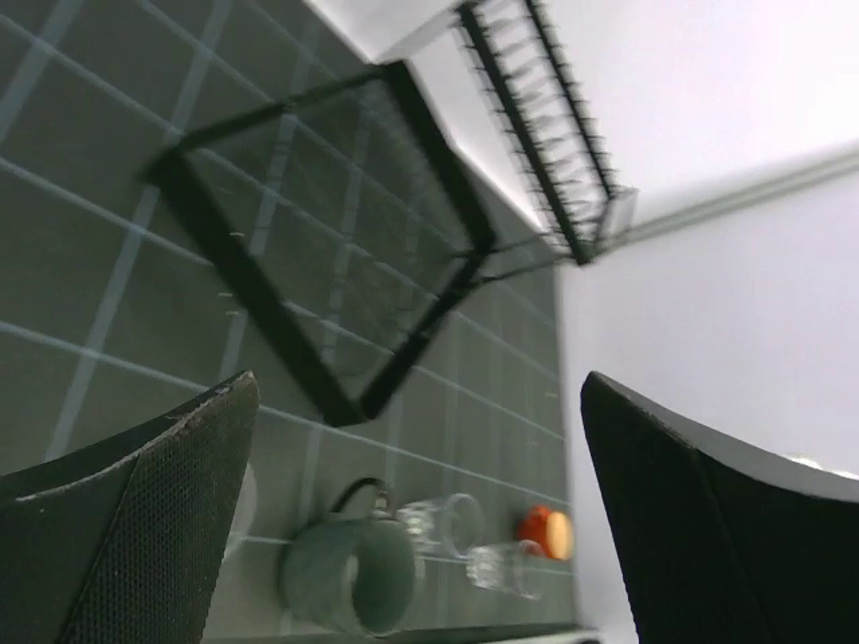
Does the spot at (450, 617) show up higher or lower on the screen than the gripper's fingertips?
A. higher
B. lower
B.
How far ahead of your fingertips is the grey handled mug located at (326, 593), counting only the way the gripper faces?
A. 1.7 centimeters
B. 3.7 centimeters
A.
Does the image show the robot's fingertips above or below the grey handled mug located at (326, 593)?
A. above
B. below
A.
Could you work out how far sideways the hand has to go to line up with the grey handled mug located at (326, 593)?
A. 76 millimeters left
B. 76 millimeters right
A.
